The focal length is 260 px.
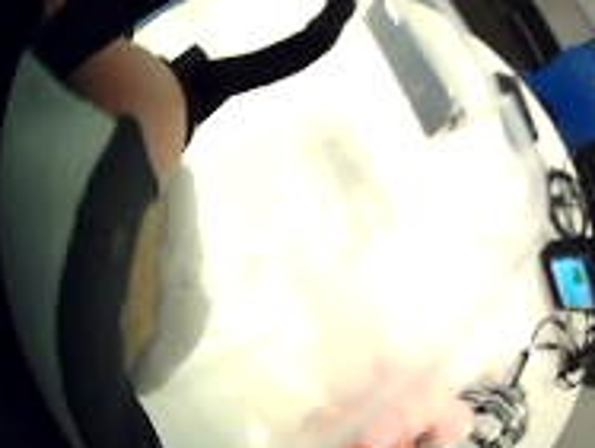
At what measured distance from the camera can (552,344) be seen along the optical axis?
11.47 inches

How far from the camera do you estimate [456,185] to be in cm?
29.8

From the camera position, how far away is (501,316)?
29.1cm

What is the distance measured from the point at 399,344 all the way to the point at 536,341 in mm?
293

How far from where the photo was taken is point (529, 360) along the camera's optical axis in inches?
11.19

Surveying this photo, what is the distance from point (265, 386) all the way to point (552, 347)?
49.4 centimetres

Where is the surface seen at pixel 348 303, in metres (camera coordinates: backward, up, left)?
(-0.263, -0.083, -0.048)

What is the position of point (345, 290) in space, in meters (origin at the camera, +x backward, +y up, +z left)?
(-0.264, -0.069, -0.045)

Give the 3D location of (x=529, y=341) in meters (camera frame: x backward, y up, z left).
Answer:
(-0.291, -0.229, -0.356)

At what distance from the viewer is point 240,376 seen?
23.5 centimetres

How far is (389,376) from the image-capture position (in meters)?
0.254

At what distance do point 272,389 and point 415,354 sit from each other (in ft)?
0.541

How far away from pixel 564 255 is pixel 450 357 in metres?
0.238

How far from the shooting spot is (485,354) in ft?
0.922

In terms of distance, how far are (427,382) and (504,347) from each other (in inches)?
6.11

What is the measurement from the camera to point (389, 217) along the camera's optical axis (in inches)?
11.04

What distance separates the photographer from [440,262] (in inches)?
11.18

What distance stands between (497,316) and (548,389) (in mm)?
273
